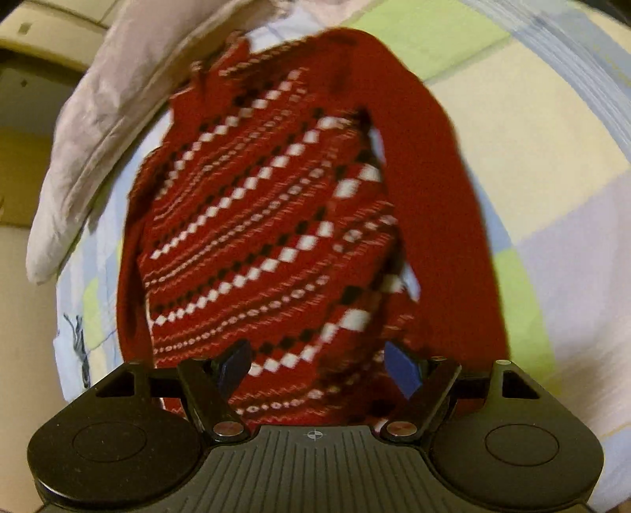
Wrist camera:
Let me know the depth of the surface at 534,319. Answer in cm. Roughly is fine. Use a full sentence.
Measured from the camera, the surface at 534,319 is 15 centimeters away.
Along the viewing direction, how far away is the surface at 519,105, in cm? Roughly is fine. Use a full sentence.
Relative to the camera, the surface at 519,105 sits at a depth of 16 centimeters.
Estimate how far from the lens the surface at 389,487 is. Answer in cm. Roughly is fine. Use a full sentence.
The distance between the lens and the surface at 389,487 is 4 centimeters.
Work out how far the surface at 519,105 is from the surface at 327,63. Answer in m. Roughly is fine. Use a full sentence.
The direct distance between the surface at 519,105 and the surface at 327,63 works out to 0.20 meters.
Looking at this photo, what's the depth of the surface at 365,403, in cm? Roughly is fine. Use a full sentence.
The camera is separated from the surface at 365,403 by 19 centimeters.
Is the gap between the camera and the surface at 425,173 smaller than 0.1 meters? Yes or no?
No
